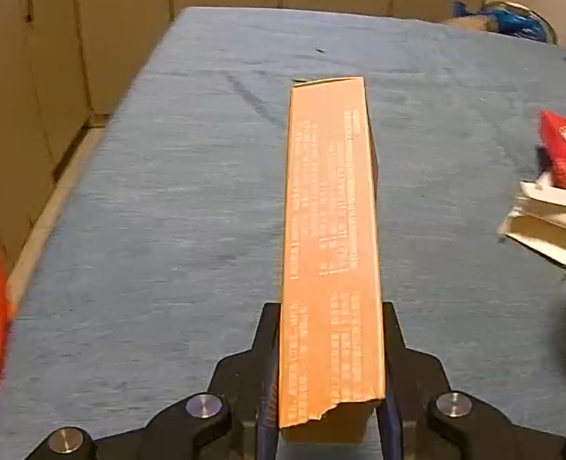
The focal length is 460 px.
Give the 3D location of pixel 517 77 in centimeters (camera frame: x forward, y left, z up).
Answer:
(45.2, -26.6, 17.3)

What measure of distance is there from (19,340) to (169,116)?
8.08 inches

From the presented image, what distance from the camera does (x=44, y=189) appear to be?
1317 millimetres

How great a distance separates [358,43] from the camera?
0.48m

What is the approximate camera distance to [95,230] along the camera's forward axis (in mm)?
236

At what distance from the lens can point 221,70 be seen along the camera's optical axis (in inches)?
15.73

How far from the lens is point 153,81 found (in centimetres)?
37.7

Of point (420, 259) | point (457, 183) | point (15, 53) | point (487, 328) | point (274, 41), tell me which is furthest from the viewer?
point (15, 53)

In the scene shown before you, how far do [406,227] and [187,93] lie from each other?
0.21 meters

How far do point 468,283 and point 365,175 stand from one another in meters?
0.14

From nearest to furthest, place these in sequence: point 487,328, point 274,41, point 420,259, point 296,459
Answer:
1. point 296,459
2. point 487,328
3. point 420,259
4. point 274,41

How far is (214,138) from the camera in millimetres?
312

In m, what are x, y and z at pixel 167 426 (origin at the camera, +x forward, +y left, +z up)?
(0.074, 0.021, -0.035)

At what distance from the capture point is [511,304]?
0.21 m

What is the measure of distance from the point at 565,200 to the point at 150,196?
24.4cm

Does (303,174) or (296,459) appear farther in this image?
(296,459)

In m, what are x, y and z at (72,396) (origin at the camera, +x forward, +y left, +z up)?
(0.165, 0.087, -0.068)

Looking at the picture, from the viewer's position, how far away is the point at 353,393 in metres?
0.09

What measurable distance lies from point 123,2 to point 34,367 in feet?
4.93

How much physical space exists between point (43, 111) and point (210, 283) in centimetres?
131.7

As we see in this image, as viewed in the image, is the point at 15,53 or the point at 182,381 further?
the point at 15,53

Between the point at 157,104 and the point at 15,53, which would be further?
the point at 15,53

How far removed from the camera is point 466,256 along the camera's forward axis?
0.24m
